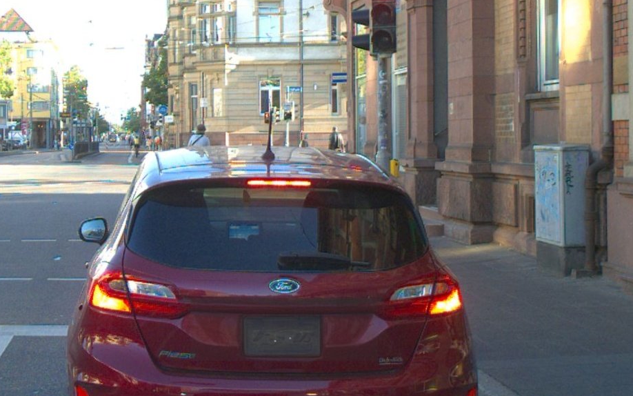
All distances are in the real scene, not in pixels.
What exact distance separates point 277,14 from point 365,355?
5934 centimetres

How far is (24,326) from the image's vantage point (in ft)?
29.3

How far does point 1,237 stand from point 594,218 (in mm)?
9064

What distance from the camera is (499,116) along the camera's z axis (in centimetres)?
1484

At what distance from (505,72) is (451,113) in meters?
1.37

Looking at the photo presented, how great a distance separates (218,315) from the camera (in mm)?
4173

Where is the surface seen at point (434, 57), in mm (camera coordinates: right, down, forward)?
(1820, -2090, 17530)

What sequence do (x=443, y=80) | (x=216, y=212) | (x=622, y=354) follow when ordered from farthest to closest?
(x=443, y=80), (x=622, y=354), (x=216, y=212)

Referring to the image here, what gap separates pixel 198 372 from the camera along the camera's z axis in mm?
4173

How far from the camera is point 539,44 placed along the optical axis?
13.9m

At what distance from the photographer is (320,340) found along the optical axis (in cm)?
419

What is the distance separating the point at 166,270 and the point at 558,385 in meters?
3.32

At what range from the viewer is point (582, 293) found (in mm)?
10263

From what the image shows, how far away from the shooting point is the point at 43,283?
1154 centimetres

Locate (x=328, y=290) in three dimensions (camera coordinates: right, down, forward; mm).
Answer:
(42, 328, 4198)

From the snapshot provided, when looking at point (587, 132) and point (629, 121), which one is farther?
point (587, 132)

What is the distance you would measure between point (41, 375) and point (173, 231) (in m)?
3.16

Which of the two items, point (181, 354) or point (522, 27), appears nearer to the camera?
point (181, 354)

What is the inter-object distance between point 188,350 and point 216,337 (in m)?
0.11

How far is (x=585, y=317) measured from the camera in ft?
30.3

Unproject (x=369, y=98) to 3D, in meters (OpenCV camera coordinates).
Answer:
(0.98, -1.78, 20.96)

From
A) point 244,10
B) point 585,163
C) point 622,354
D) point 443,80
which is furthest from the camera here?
point 244,10

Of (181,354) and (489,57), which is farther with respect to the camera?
(489,57)
